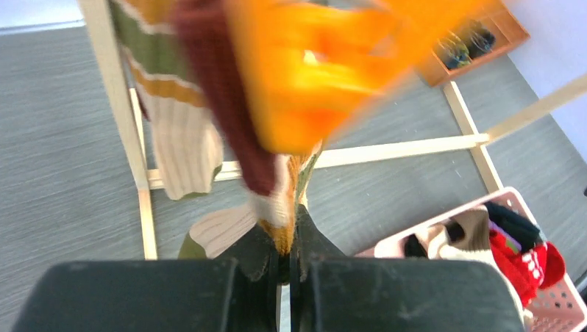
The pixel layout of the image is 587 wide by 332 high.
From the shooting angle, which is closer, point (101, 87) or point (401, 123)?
point (101, 87)

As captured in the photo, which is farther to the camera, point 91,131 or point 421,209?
point 421,209

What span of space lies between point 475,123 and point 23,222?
76.8cm

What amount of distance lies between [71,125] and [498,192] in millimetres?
616

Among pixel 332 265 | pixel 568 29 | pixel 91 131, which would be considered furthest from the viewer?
pixel 568 29

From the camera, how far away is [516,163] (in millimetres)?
655

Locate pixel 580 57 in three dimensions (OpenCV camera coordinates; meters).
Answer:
(0.636, -0.240, 0.708)

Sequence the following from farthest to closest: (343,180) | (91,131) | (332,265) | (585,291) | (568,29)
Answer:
(568,29), (585,291), (343,180), (91,131), (332,265)

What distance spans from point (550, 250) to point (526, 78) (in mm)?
521

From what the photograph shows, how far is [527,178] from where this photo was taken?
2.128 ft

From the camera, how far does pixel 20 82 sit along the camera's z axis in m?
0.408

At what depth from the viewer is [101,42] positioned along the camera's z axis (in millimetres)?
170

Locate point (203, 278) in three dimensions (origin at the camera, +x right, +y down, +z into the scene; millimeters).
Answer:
(-9, 12, 33)

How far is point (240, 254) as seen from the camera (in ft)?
0.276

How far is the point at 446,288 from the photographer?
1.28 inches

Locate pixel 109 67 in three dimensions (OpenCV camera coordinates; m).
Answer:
(-0.110, -0.059, 0.187)

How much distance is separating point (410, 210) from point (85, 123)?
49.7 cm

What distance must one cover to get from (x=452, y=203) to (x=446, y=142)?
4.25 inches

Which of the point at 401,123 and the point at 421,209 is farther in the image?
the point at 401,123

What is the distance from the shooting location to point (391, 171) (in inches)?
21.35

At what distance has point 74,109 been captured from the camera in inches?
16.39

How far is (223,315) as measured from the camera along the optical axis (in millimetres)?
35

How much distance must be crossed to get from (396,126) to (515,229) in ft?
0.814
